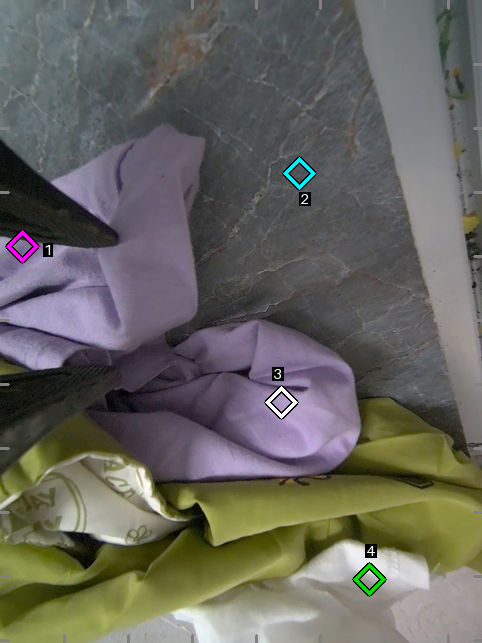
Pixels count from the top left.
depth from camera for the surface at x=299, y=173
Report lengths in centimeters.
10.2
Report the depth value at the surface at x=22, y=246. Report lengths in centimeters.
12.3
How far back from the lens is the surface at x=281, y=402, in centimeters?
14.1
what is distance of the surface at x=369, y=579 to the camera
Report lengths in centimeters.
15.2
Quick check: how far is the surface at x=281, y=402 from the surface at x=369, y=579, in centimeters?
10.9
